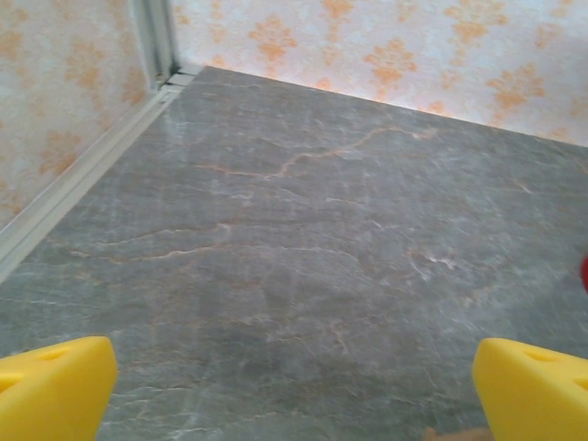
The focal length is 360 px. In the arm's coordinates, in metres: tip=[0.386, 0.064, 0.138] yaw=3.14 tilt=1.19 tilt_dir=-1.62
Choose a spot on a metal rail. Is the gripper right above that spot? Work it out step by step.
Metal rail: pixel (73, 180)
Going straight down, the gripper lands: below the picture
Gap right in the picture ≈ -0.184 m
Gap up in the picture ≈ 0.207 m
Picture right, in the arm's axes = (cos(yaw), sin(yaw)) = (cos(3.14), sin(3.14)) = (-1.000, 0.002)
Picture up, in the arm's axes = (-sin(yaw), cos(yaw)) = (-0.002, -1.000)
Move = gap right × picture right + gap up × picture up = -0.184 × (-1.000, 0.002) + 0.207 × (-0.002, -1.000) = (0.184, -0.207) m
Target = tip + move = (0.386, 0.064) + (0.184, -0.207) = (0.570, -0.143) m
Length of the move = √(0.184² + (-0.207)²) = 0.277 m
Lined up (within 0.02 m)? 0.277 ≥ 0.02, so no
